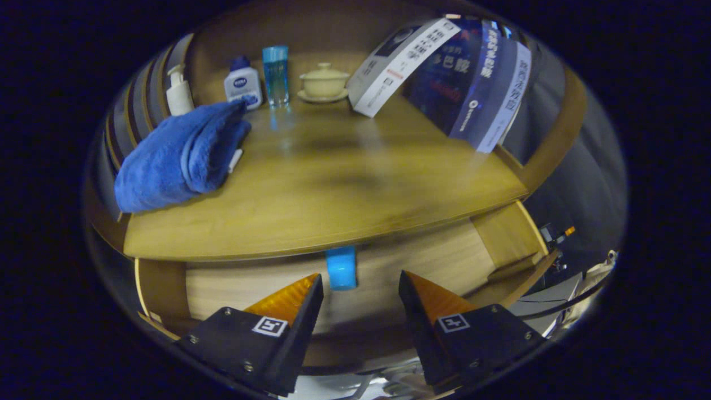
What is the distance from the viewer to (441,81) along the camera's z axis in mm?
201

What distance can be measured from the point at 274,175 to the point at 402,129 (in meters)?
0.177

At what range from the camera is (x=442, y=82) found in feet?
0.659

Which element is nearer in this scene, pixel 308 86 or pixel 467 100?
pixel 467 100

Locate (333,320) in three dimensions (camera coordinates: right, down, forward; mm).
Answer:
(-30, 172, 183)

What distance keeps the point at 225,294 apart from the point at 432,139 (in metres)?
0.391

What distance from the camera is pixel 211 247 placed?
10.5 centimetres

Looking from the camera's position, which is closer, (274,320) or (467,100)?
(274,320)

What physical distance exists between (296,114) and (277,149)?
10.6 centimetres

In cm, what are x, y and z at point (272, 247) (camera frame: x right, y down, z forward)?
(-5.7, 3.6, 11.4)

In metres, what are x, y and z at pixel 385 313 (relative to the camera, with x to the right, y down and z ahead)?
(0.037, 0.165, 0.191)

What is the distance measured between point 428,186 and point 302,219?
0.377 ft

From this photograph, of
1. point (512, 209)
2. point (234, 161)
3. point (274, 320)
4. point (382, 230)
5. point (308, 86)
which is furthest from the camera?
point (308, 86)

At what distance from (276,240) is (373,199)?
81 millimetres

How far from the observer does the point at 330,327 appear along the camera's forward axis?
0.582 ft

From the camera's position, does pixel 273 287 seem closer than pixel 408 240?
Yes

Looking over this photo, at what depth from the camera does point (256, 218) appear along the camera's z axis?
0.415 ft

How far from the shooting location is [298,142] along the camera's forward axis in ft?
0.630

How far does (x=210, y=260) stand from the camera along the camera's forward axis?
104 mm

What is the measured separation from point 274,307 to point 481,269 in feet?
0.962

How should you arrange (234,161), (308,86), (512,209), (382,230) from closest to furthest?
(382,230)
(234,161)
(512,209)
(308,86)

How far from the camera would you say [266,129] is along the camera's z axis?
212 millimetres

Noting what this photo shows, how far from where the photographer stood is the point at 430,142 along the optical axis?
0.703 ft
